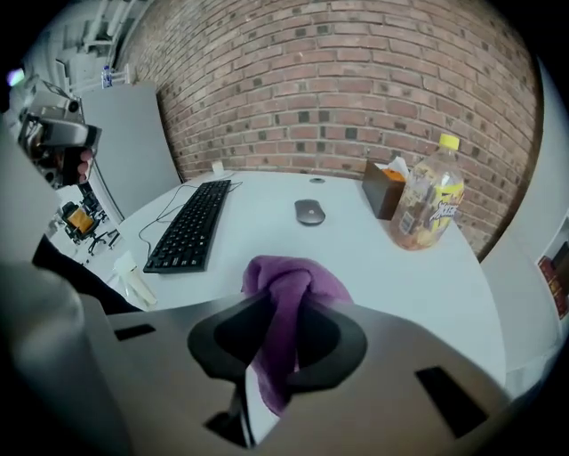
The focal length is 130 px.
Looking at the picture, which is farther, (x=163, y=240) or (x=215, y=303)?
(x=163, y=240)

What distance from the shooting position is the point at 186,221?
28.6cm

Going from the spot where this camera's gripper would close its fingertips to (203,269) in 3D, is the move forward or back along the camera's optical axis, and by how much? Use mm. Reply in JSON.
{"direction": "forward", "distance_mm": 91}

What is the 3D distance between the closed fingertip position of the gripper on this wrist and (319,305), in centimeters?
4.3

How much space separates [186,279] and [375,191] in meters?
0.449

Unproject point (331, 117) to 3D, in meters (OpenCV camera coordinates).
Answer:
(0.178, -0.393, 0.396)

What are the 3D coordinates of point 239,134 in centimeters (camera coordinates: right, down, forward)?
(-21.2, -44.3, 57.2)

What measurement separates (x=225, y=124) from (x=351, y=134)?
594 mm

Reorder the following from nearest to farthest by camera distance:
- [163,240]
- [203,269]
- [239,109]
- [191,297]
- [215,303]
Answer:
1. [215,303]
2. [191,297]
3. [203,269]
4. [163,240]
5. [239,109]

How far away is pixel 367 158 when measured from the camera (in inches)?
16.95

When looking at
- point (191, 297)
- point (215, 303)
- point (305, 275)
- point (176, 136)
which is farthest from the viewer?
point (176, 136)

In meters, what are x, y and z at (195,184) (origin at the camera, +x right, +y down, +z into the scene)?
(-0.444, -0.202, 0.594)

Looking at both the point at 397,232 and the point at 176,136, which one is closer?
the point at 397,232

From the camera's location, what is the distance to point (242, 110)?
49.0 cm

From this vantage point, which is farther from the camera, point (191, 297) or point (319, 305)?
point (191, 297)

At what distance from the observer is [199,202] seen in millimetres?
361

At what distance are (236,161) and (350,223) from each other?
2.190ft

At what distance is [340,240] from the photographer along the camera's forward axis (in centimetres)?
23.7

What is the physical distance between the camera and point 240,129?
552 mm

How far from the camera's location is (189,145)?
0.722 m

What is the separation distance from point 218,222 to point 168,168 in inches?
34.70

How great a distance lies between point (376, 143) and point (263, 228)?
1.643 ft

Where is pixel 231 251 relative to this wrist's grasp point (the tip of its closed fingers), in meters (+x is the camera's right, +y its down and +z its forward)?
(-0.087, -0.003, 0.128)

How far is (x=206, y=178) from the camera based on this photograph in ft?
2.153

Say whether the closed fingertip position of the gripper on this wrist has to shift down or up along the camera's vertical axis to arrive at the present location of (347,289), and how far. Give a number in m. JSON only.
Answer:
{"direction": "down", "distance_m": 0.035}

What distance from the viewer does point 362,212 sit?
0.988ft

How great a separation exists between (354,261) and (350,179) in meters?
0.405
